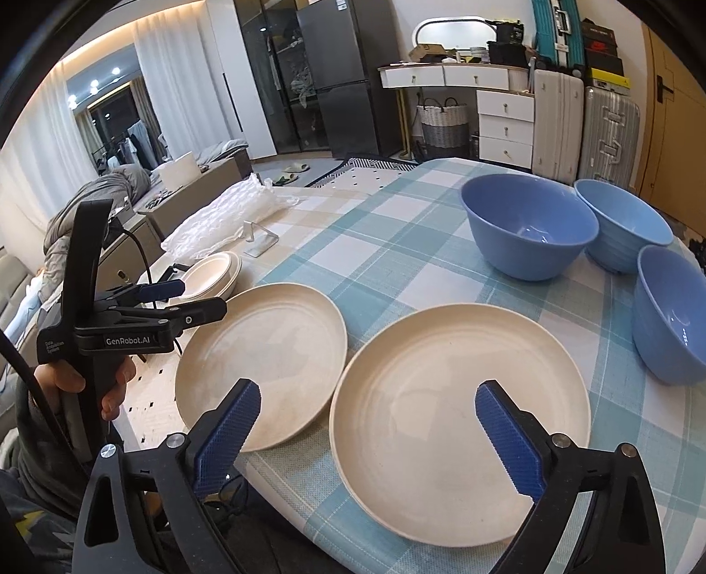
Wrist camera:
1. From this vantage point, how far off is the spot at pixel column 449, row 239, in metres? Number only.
0.369
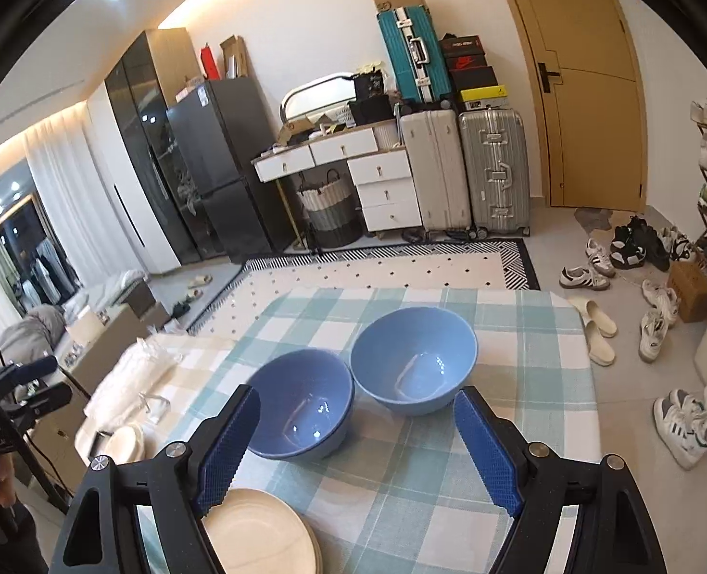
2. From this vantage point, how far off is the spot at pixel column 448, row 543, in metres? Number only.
0.225
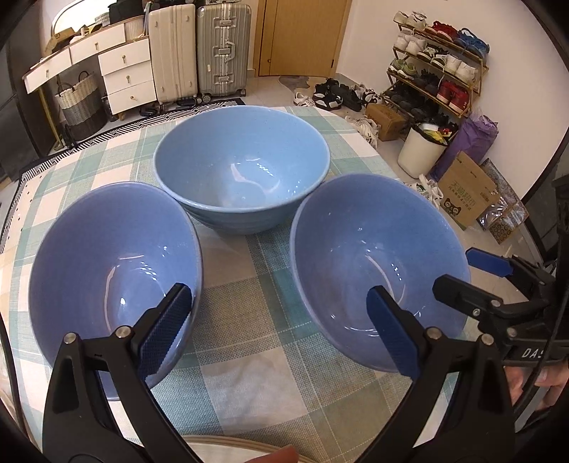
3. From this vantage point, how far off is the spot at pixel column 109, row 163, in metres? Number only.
0.353
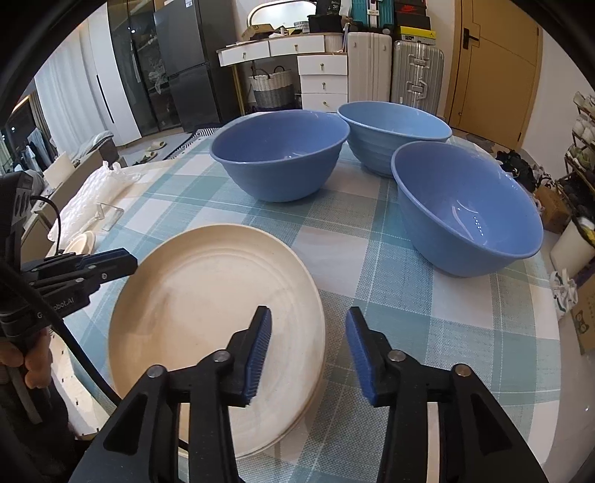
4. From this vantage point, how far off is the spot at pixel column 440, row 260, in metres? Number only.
0.178
